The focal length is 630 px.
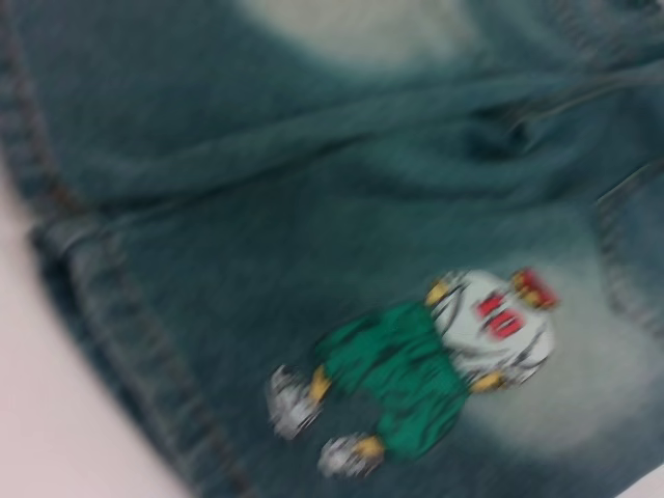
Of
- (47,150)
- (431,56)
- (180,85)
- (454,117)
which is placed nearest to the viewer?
(47,150)

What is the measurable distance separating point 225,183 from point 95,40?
0.268 ft

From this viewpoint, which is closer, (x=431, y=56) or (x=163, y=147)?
(x=163, y=147)

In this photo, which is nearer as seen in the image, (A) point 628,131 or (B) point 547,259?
(B) point 547,259

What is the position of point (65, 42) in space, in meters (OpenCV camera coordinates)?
(-0.105, -0.086, 0.260)

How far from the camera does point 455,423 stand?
26.8 cm

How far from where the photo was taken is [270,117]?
0.957ft

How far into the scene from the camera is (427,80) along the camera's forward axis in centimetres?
35.6

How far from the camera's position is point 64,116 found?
0.245 m

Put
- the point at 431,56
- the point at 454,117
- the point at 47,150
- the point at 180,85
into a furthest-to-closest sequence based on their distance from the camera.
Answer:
the point at 431,56, the point at 454,117, the point at 180,85, the point at 47,150

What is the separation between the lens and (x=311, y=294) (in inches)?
10.28

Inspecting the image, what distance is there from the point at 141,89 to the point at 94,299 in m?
0.097

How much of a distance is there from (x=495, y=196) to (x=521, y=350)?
84 mm

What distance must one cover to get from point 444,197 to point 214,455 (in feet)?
0.561

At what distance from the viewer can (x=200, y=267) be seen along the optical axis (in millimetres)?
243

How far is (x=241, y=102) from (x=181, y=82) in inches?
1.08

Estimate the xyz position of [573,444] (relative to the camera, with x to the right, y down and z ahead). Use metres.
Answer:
(0.113, 0.087, 0.290)

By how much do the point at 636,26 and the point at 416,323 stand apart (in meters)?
0.360

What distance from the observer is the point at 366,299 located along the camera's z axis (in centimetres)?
27.3

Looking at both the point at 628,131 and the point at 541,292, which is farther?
the point at 628,131

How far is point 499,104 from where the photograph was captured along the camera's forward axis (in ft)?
1.093

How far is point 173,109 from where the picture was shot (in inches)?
10.61

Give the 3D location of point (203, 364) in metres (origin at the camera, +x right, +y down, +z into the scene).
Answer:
(-0.044, 0.041, 0.229)
